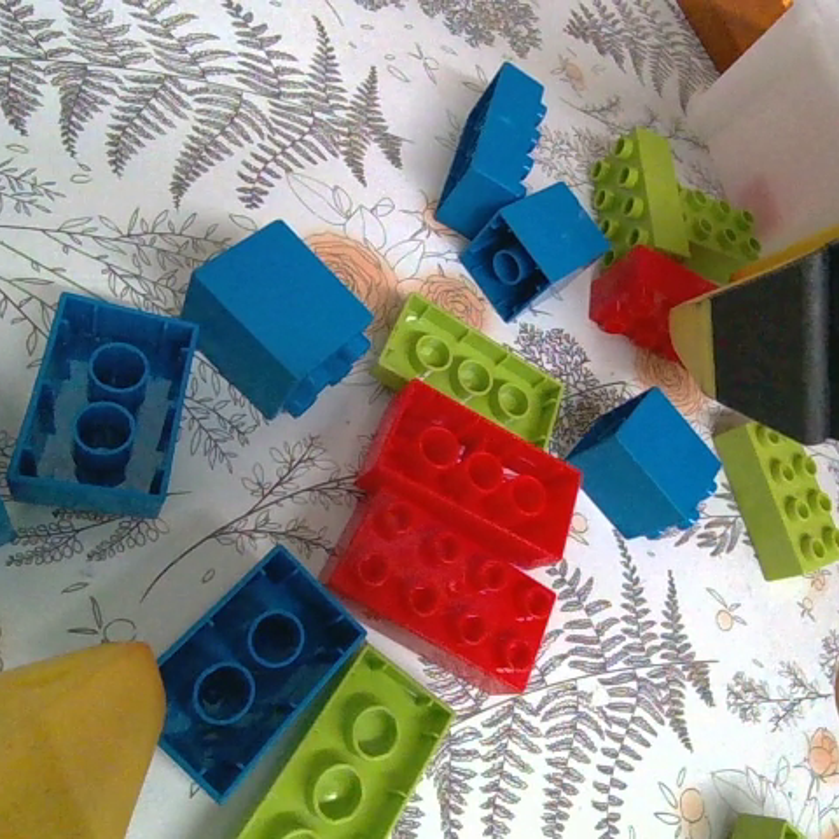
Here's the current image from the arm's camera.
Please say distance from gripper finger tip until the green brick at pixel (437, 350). 14.9 cm.
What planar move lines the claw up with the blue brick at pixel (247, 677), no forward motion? Left 5.6 cm / down 4.7 cm.
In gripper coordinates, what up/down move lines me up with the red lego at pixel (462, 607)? Down 5.7 cm.
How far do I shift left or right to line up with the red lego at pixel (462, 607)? Left 0.8 cm.
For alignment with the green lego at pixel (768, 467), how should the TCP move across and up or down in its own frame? Right 11.3 cm / down 6.6 cm.
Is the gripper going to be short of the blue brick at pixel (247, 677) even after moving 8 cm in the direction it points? Nope.
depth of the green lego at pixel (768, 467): 27.7 cm.
